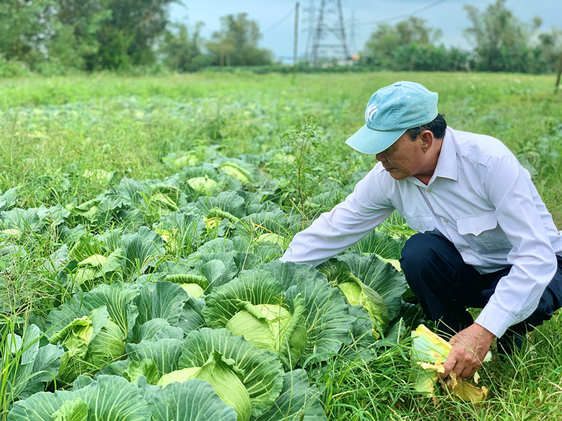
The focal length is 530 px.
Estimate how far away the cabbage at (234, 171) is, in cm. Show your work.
Endpoints: (223, 163), (251, 181)
Real size ~ 26.9 cm
Size in the image = sqrt((251 - 223)**2 + (181 - 163)**2) = 33 px
Distance from the camera = focal length * real size / size in the image = 530 * 26.9 / 33 = 432.0 cm
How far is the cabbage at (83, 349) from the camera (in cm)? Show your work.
Endpoints: (57, 374), (124, 337)
Real size ~ 29.1 cm
Size in the image = sqrt((124 - 57)**2 + (374 - 337)**2) = 77 px
Distance from the camera = focal length * real size / size in the image = 530 * 29.1 / 77 = 200.3 cm
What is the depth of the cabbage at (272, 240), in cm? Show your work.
Endpoints: (258, 237), (286, 242)
Real size ~ 16.2 cm
Size in the image = sqrt((286 - 258)**2 + (242 - 237)**2) = 28 px
Distance from the camera = focal length * real size / size in the image = 530 * 16.2 / 28 = 306.6 cm
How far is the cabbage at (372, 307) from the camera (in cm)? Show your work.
Endpoints: (341, 282), (380, 336)
Real size ~ 30.3 cm
Size in the image = sqrt((380 - 341)**2 + (336 - 282)**2) = 67 px
Distance from the camera = focal length * real size / size in the image = 530 * 30.3 / 67 = 239.7 cm
